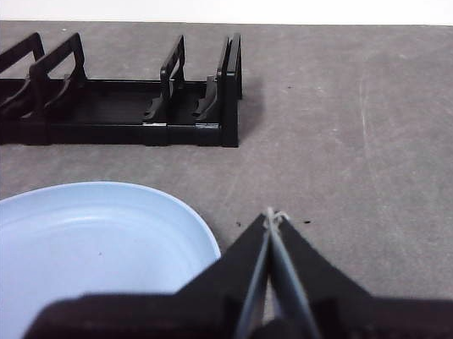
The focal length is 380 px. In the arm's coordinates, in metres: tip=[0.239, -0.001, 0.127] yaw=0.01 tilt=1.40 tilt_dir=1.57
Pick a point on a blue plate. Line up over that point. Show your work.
Blue plate: pixel (90, 252)
Going straight down, the gripper lands: below the image
Offset right in the image ≈ -0.122 m
Offset up in the image ≈ 0.100 m
Image right, in the arm's axes = (cos(yaw), sin(yaw)) = (cos(0.01), sin(0.01)) = (1.000, 0.010)
Image up, in the arm's axes = (-sin(yaw), cos(yaw)) = (-0.010, 1.000)
Move = offset right * image right + offset up * image up = -0.122 * (1.000, 0.010) + 0.100 * (-0.010, 1.000) = (-0.123, 0.099) m
Goal = tip + move = (0.239, -0.001) + (-0.123, 0.099) = (0.116, 0.098) m
Distance to move = sqrt((-0.123)^2 + 0.099^2) = 0.158 m
Already lined up (within 0.02 m)? 0.158 >= 0.02, so no
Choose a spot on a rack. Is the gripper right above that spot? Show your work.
Rack: pixel (124, 99)
Going straight down, the gripper lands: below the image
Offset right in the image ≈ -0.167 m
Offset up in the image ≈ 0.315 m
Image right, in the arm's axes = (cos(yaw), sin(yaw)) = (cos(0.01), sin(0.01)) = (1.000, 0.010)
Image up, in the arm's axes = (-sin(yaw), cos(yaw)) = (-0.010, 1.000)
Move = offset right * image right + offset up * image up = -0.167 * (1.000, 0.010) + 0.315 * (-0.010, 1.000) = (-0.170, 0.313) m
Goal = tip + move = (0.239, -0.001) + (-0.170, 0.313) = (0.069, 0.312) m
Distance to move = sqrt((-0.170)^2 + 0.313^2) = 0.356 m
Lined up (within 0.02 m)? 0.356 >= 0.02, so no
